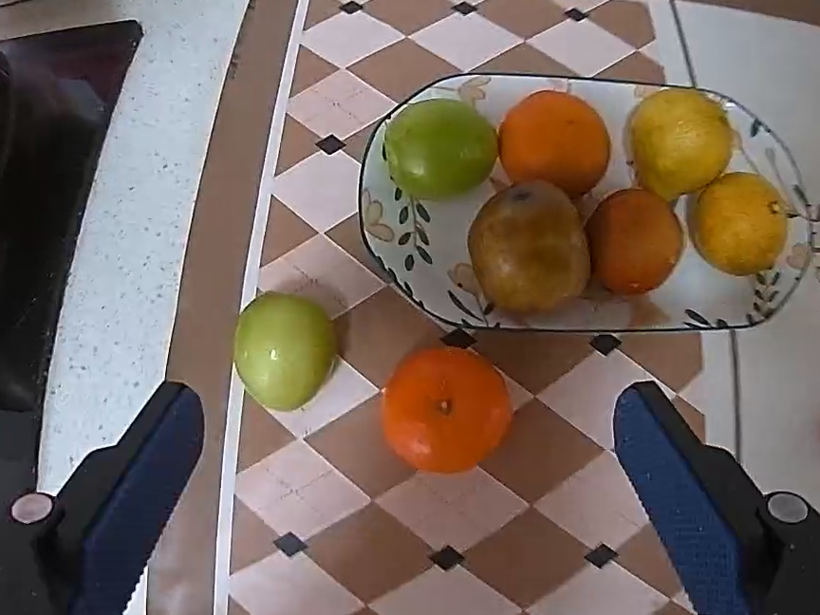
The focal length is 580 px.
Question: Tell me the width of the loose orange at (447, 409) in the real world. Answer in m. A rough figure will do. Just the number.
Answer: 0.06

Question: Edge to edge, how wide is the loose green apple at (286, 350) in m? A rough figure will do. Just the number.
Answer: 0.05

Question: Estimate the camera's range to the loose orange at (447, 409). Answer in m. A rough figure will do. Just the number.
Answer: 0.25

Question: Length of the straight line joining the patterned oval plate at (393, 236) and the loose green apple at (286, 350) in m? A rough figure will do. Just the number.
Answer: 0.09

